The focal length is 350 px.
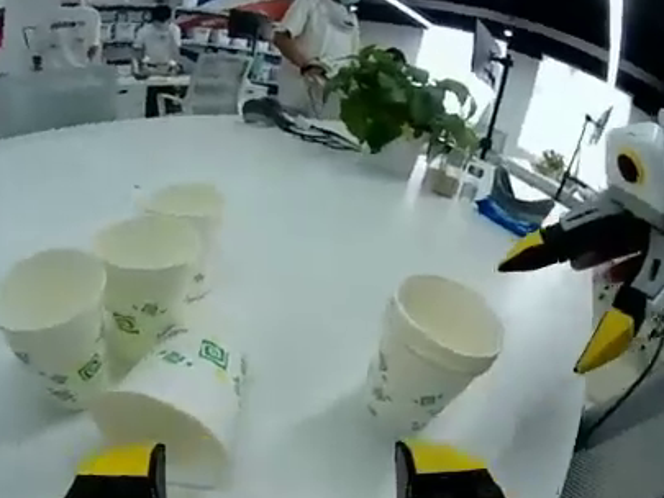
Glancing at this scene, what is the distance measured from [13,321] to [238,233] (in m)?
0.297

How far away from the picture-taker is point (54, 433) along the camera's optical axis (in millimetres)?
134

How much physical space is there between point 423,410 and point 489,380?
14.8 centimetres

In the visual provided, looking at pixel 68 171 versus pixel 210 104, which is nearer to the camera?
pixel 68 171

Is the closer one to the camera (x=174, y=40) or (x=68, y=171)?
(x=68, y=171)

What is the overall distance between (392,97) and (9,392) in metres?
0.779

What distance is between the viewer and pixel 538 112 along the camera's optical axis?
421.5 centimetres

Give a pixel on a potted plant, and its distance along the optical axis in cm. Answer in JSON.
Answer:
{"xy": [402, 97], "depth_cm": 69.7}

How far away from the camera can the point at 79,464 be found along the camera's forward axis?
0.126m

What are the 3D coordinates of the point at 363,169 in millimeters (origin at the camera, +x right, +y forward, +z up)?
(78, 818, 191)

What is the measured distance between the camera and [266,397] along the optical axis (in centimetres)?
21.5

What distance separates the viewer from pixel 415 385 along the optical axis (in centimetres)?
16.9

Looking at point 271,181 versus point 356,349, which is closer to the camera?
point 356,349

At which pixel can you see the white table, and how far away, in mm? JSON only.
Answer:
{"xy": [289, 203], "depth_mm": 515}

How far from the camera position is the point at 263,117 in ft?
3.385

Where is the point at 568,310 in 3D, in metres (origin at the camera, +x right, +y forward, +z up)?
(0.398, 0.472, -0.088)

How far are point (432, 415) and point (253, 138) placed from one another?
826mm

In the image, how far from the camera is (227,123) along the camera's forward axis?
0.989m

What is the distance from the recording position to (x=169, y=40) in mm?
3072
